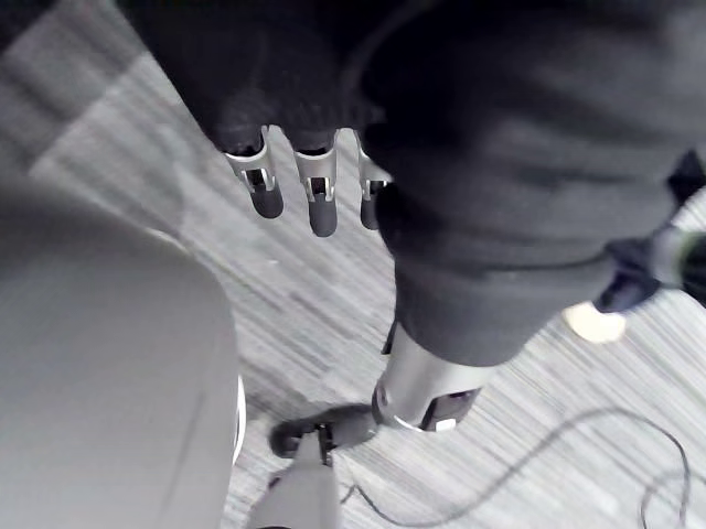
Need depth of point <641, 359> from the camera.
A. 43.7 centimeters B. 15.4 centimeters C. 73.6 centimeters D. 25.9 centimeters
C. 73.6 centimeters
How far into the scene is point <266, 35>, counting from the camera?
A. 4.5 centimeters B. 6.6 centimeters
B. 6.6 centimeters
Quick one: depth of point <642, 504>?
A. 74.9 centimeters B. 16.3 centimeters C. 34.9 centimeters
A. 74.9 centimeters
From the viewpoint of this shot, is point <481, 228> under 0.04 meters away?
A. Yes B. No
B. No
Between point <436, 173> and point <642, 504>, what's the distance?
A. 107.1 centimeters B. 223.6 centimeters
A. 107.1 centimeters
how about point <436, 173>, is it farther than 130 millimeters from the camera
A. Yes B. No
B. No
